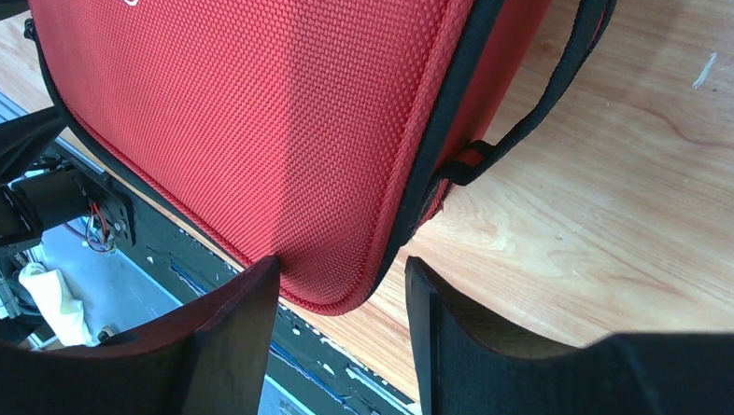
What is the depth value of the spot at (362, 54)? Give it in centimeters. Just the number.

9.8

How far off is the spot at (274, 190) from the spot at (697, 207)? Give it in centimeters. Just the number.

16.2

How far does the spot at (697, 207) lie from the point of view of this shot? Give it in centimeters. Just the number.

15.8

